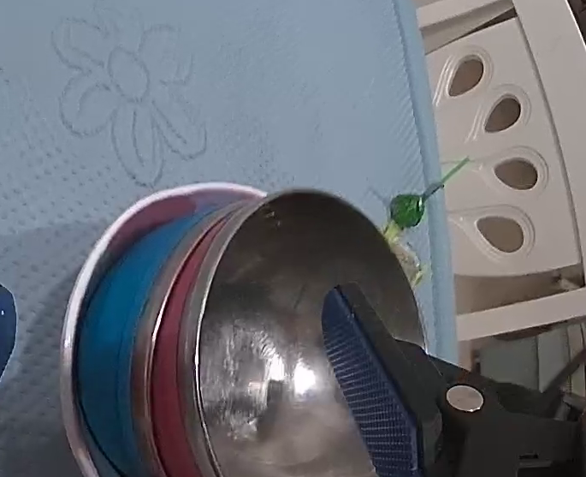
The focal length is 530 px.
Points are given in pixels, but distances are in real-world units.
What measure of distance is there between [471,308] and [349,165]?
0.213m

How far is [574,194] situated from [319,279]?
1.137 ft

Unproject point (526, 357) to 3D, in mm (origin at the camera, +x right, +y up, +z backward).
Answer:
(819, -425, -1654)

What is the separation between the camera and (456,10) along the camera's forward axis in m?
0.482

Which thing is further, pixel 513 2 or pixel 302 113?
pixel 513 2

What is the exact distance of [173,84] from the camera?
23.8 centimetres

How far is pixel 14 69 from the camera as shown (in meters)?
0.180

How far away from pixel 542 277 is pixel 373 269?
319 millimetres

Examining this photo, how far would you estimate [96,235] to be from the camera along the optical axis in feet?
0.638

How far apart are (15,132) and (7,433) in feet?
0.377

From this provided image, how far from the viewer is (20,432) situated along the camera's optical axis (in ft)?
0.521

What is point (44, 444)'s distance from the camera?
0.164 metres

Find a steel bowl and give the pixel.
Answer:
[289, 378]

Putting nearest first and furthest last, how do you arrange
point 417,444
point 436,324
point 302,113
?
point 417,444, point 302,113, point 436,324

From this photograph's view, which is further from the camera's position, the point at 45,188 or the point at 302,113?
the point at 302,113

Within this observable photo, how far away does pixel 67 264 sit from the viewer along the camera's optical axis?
183 millimetres

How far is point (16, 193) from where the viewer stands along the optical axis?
0.569 feet

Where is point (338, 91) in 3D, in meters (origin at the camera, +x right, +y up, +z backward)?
(0.032, 0.095, -0.336)
